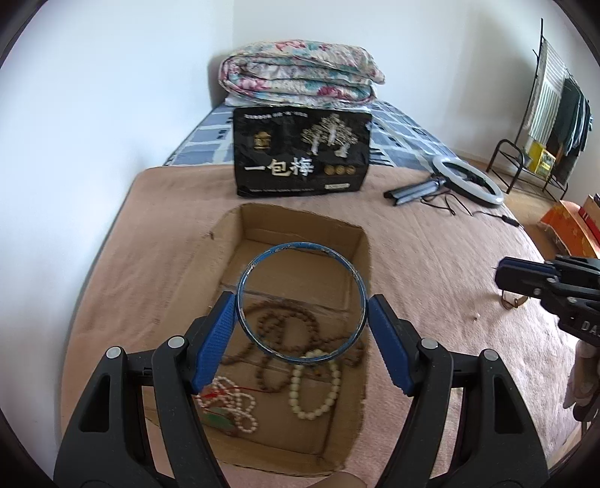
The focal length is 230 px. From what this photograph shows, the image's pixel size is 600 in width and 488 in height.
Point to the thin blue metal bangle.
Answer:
(302, 302)

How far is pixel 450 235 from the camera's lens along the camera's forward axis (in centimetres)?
36.5

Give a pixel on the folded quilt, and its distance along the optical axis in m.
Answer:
(300,75), 0.821 m

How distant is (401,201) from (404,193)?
0.023m

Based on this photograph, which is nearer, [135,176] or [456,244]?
[456,244]

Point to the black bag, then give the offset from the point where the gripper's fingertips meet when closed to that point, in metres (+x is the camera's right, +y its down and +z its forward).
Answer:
(302, 158), offset (0.003, -0.163, 0.231)

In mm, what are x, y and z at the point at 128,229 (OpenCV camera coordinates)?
(-290, -12, 310)

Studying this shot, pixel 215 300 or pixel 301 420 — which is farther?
pixel 215 300

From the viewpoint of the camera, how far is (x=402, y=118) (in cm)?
101.3

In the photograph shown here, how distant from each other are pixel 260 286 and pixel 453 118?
1.978 m

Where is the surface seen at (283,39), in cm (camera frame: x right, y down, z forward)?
(-10.3, -115.8, 98.5)

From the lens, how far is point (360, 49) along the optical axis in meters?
0.749

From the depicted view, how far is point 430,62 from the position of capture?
1.077 metres

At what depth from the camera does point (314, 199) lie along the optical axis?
1.316ft

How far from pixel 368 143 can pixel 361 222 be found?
143 millimetres

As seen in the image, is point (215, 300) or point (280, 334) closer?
point (280, 334)

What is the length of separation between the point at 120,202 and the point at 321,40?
1385 mm

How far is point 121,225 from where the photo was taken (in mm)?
313

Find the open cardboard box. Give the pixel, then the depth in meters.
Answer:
(360, 240), 0.271 meters

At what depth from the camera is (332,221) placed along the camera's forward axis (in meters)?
0.272

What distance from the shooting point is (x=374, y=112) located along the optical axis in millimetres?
994
